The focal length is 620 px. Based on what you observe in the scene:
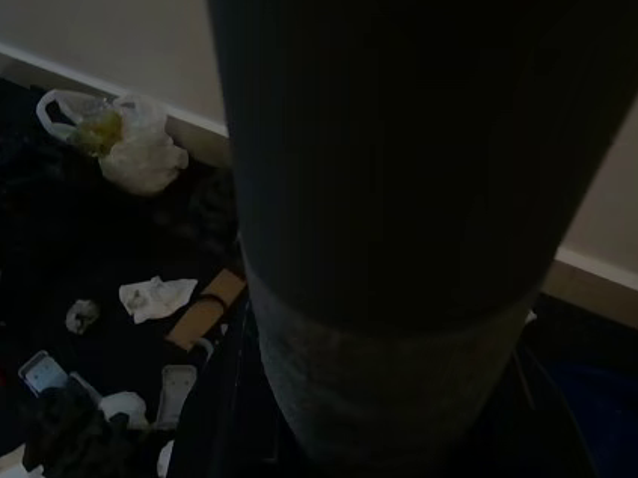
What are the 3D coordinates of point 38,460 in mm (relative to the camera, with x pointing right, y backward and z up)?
(-316, -699, -250)

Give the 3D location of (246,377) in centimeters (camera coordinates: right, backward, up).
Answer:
(-0.8, -7.1, -1.6)

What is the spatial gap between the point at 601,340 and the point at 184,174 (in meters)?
0.637

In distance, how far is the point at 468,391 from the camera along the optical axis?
63mm

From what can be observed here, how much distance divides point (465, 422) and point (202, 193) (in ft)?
2.839

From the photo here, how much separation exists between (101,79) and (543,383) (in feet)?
3.305

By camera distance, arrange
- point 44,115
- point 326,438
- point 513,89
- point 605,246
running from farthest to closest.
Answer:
point 44,115, point 605,246, point 326,438, point 513,89

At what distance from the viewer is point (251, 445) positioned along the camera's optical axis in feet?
0.209

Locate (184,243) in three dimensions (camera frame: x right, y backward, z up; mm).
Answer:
(-193, -882, -6)

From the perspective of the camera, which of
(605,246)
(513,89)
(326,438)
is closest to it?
(513,89)

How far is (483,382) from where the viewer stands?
0.064 m

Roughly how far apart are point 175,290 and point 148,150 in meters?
0.211

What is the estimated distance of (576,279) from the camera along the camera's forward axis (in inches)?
30.26

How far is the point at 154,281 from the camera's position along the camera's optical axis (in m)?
0.849

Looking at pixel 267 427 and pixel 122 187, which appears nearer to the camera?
pixel 267 427

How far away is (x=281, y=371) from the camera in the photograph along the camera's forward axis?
0.063 m

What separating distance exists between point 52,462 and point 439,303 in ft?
2.491

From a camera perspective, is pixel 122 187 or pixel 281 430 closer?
pixel 281 430

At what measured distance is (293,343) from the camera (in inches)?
2.42

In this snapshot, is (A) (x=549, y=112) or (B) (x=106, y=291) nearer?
(A) (x=549, y=112)

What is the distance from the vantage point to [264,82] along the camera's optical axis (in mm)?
46

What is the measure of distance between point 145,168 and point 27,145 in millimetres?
160

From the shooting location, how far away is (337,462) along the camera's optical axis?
0.217 feet
